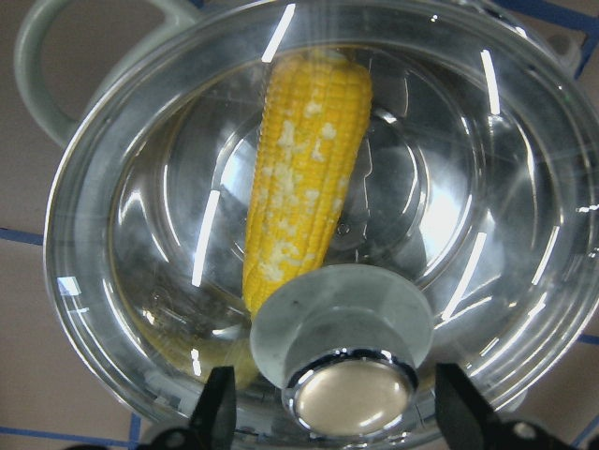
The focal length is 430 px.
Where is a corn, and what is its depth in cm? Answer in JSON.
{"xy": [319, 93], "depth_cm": 18.8}
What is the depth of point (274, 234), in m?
0.225
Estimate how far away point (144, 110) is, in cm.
15.5
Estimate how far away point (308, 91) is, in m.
0.188
